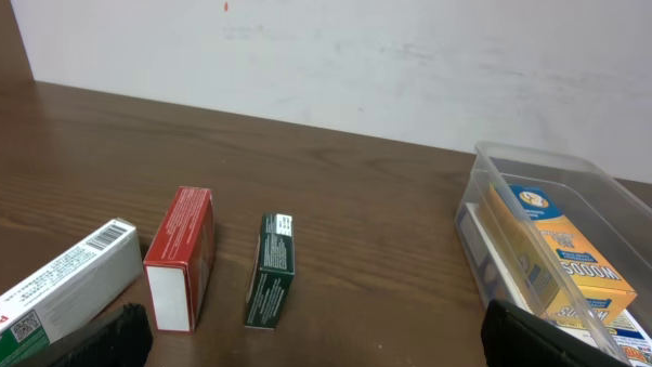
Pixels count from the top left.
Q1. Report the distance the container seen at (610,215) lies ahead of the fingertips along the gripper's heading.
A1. 0.218m

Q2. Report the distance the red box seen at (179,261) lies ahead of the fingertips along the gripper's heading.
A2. 0.110m

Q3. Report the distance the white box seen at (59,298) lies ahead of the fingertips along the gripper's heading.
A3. 0.099m

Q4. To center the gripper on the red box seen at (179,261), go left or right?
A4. left

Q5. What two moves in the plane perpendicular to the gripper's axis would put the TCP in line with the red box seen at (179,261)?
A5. left by 0.081m and down by 0.063m

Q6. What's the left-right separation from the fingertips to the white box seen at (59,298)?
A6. left by 0.158m

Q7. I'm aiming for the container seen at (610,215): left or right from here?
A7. right

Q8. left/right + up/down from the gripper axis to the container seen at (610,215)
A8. right by 0.286m and down by 0.090m

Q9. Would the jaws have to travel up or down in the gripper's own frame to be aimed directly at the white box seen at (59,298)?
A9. down

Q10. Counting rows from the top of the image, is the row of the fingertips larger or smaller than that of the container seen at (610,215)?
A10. larger

